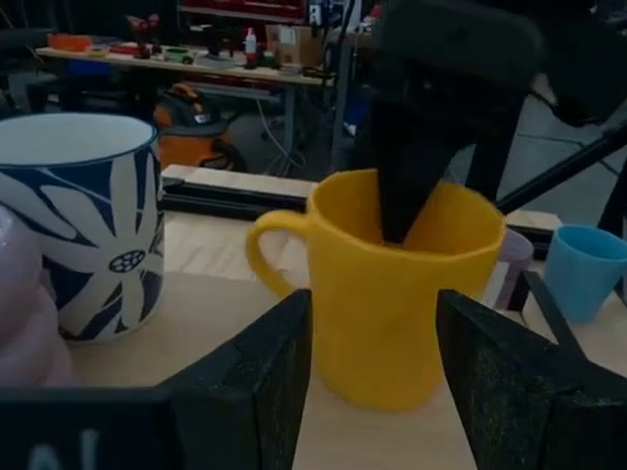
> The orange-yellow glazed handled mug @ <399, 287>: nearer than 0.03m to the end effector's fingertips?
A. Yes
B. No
B
